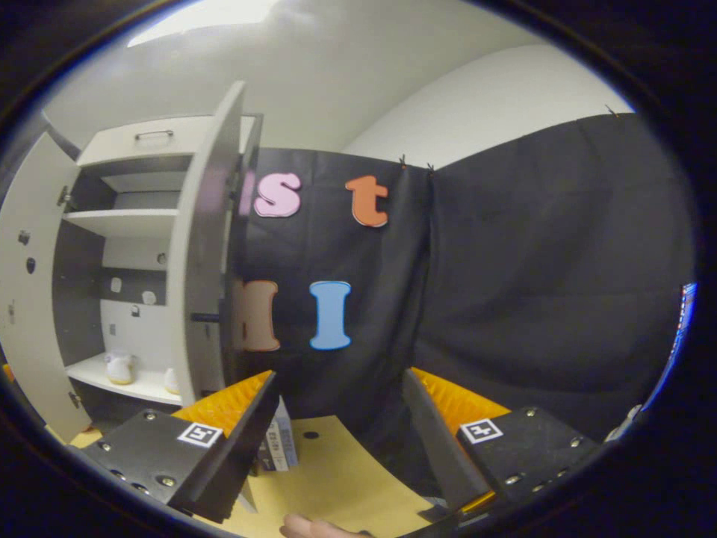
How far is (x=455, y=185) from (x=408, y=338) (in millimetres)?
834

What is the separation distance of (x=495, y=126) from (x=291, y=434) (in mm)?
1649

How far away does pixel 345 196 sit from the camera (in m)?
1.044

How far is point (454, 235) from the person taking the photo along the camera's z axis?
977 mm

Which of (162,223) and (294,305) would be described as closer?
(162,223)

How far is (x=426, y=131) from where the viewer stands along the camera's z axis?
1319 mm

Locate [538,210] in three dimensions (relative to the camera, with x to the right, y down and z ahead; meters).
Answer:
(0.637, -0.234, 0.641)

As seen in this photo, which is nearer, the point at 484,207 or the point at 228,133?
the point at 228,133

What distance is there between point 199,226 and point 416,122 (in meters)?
1.793

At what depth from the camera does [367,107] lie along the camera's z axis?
69.56 inches

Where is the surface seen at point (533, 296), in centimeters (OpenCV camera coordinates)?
(57.6, 9.5, 62.7)

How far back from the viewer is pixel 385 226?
3.539ft

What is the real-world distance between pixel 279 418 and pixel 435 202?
3.867ft

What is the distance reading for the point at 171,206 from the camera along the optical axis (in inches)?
22.90

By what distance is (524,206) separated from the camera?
69.2cm

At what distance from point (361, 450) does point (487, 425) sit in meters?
0.842

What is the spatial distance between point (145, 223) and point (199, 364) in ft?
1.604

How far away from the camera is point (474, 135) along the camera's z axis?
3.228ft

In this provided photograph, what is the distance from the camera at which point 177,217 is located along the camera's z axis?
0.169m

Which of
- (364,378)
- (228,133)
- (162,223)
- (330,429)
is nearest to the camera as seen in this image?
(228,133)

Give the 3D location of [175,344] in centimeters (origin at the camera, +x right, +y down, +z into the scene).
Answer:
(-16.2, 7.6, 15.7)

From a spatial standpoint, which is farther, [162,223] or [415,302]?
[415,302]

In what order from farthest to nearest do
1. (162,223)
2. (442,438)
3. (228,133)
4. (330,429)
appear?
(330,429), (162,223), (228,133), (442,438)
